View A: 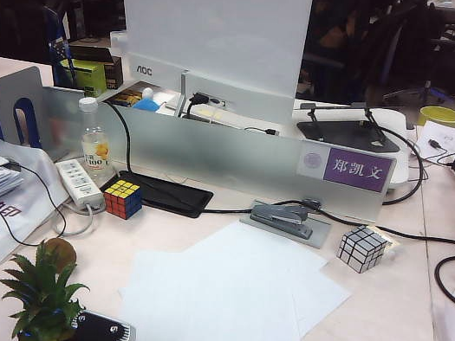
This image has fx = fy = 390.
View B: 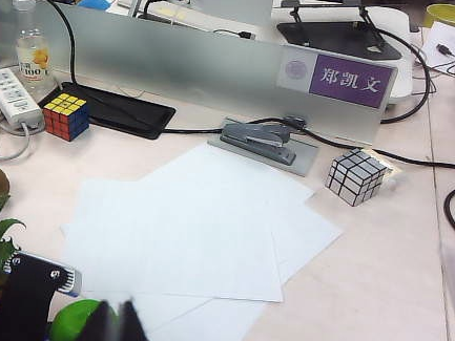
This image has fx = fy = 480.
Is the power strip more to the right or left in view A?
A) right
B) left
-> B) left
